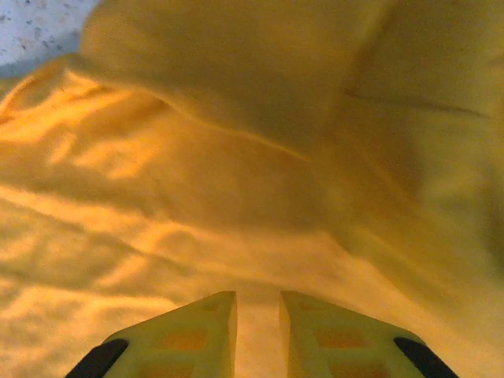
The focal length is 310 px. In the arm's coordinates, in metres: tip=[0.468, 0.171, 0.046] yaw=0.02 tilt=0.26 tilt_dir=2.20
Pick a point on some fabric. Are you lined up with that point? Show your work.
Fabric: pixel (257, 149)
Where the gripper would land: (267, 268)
Error right in the image ≈ -0.002 m
Error up in the image ≈ 0.045 m
Image right, in the arm's axes = (cos(yaw), sin(yaw)) = (cos(0.02), sin(0.02)) = (1.000, 0.020)
Image up, in the arm's axes = (-sin(yaw), cos(yaw)) = (-0.020, 1.000)
Move = error right * image right + error up * image up = -0.002 * (1.000, 0.020) + 0.045 * (-0.020, 1.000) = (-0.003, 0.045) m
Goal = tip + move = (0.468, 0.171) + (-0.003, 0.045) = (0.465, 0.216) m
Distance to move = sqrt((-0.003)^2 + 0.045^2) = 0.045 m
Lined up (within 0.02 m)? 0.045 >= 0.02, so no
